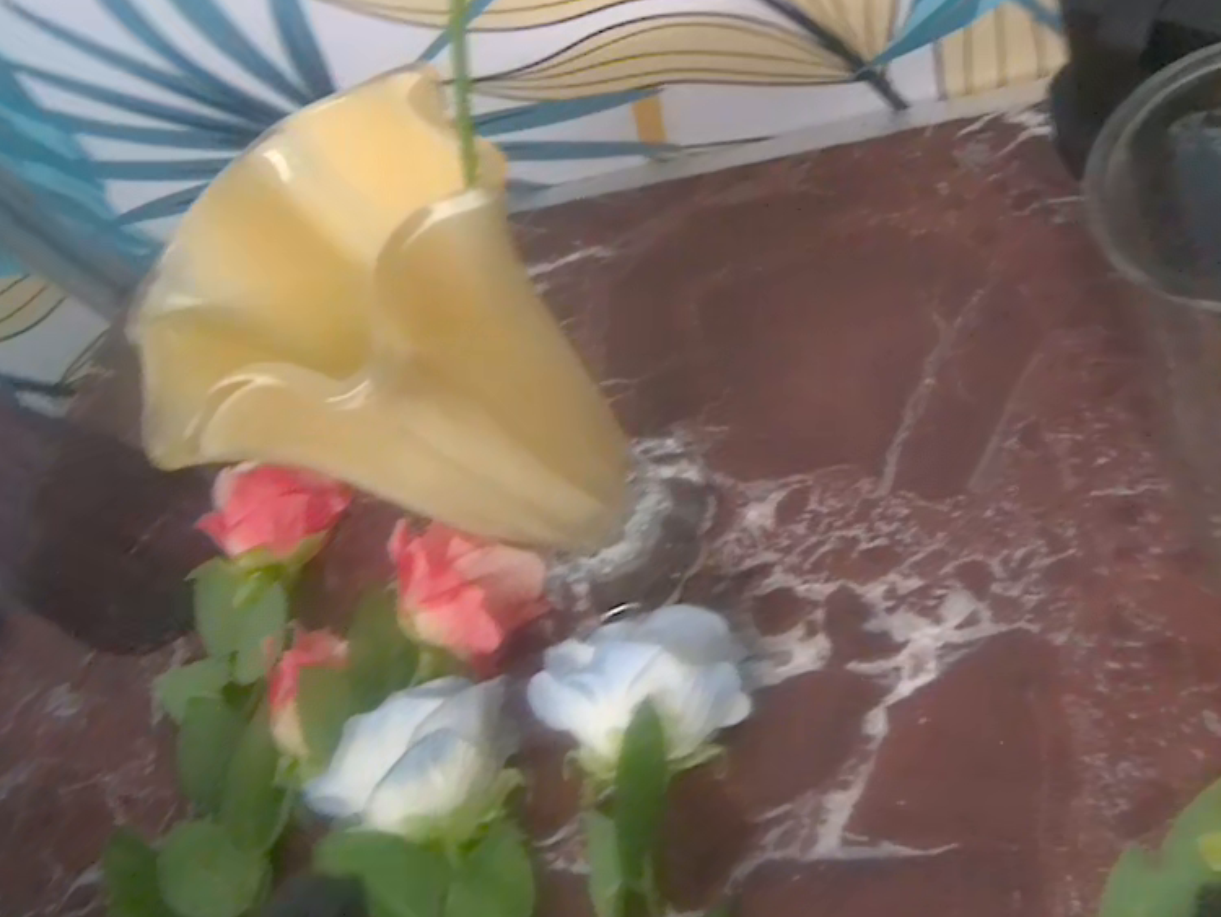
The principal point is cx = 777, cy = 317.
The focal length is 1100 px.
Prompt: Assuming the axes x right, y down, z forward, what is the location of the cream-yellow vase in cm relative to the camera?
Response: -17.3, -2.8, 42.7

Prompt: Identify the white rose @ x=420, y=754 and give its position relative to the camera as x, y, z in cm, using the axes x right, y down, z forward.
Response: -14.2, 17.2, 44.9

